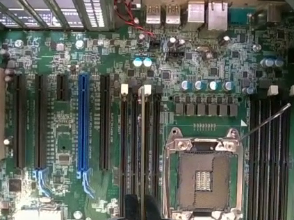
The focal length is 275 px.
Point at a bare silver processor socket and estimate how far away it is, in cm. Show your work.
Pixel: (202, 182)
Edge pixels: (163, 175), (243, 177)
Size in the image = sqrt((243 - 163)^2 + (177 - 175)^2) = 80 px
Physical size ≈ 7.8 cm
Distance from the camera = focal length * physical size / size in the image = 275 * 7.8 / 80 = 26.8 cm
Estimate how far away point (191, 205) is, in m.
0.26
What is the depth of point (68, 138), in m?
0.27
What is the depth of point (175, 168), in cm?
26.4
